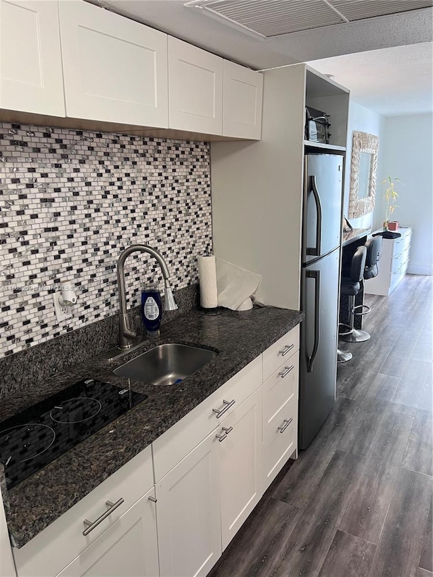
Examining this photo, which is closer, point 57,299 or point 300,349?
point 57,299

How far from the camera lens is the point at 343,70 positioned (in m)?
3.50

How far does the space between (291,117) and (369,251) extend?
2360 mm

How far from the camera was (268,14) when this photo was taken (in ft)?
4.97

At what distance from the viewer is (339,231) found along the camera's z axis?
2.87 meters

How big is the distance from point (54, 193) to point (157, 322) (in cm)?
75

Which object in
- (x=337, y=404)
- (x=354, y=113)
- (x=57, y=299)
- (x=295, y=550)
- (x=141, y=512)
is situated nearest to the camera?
(x=141, y=512)

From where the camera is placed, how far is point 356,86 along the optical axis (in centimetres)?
420

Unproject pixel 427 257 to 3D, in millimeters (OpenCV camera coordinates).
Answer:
(3300, -487, 6902)

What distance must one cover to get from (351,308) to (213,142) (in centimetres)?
250

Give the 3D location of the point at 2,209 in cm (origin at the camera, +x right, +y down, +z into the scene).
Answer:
(-71, -26, 146)

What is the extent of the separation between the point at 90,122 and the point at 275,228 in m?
1.20

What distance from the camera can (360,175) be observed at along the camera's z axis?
5758 mm

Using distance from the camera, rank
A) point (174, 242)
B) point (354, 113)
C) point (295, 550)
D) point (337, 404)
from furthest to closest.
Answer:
1. point (354, 113)
2. point (337, 404)
3. point (174, 242)
4. point (295, 550)

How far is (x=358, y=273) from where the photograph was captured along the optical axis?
3.94 metres

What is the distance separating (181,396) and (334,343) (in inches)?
67.1

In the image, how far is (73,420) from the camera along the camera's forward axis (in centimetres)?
138

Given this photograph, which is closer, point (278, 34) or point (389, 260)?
point (278, 34)

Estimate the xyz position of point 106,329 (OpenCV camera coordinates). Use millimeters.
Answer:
(-481, 181, 1930)

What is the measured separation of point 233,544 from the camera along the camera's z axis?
202 cm

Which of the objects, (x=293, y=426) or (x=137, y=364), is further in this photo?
(x=293, y=426)

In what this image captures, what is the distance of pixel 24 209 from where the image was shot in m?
1.53

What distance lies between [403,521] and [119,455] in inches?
64.3
